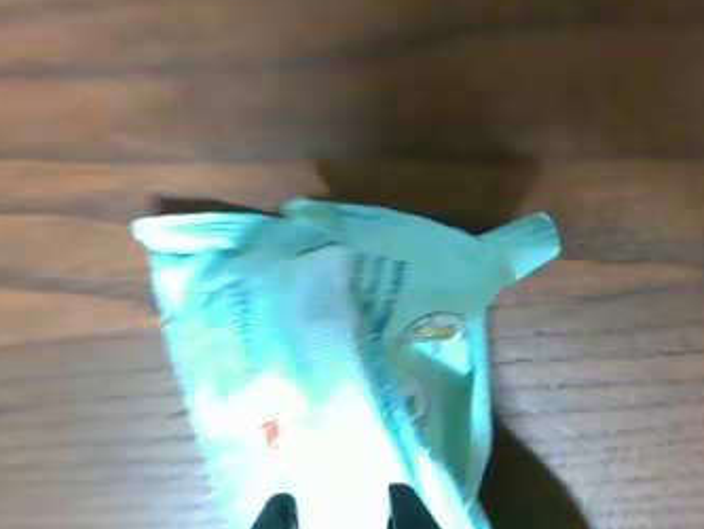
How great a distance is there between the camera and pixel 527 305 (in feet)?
0.468

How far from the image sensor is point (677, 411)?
14.2 centimetres

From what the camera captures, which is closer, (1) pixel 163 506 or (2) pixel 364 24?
(2) pixel 364 24

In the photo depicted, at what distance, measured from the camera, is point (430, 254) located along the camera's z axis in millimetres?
132

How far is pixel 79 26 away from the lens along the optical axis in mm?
146

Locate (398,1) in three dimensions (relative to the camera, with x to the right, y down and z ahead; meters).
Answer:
(0.009, -0.051, 0.138)

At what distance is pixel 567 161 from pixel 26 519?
15.2cm

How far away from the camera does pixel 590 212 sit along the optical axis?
13.9cm

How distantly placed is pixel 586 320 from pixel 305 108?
72 millimetres

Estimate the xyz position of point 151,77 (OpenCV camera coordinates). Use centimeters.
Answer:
(-4.3, -3.9, 14.5)

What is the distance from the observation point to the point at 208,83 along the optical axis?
0.473 ft

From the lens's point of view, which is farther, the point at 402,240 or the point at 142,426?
the point at 142,426

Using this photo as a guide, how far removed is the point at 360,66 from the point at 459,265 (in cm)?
4.5

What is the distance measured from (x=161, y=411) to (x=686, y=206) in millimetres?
120

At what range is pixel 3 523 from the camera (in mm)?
165

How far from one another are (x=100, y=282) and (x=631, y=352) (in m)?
0.115

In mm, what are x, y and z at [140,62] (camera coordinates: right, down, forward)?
(-45, -43, 145)

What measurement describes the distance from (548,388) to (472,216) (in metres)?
0.039

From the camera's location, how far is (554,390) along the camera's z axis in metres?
0.144

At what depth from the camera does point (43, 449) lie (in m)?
0.161
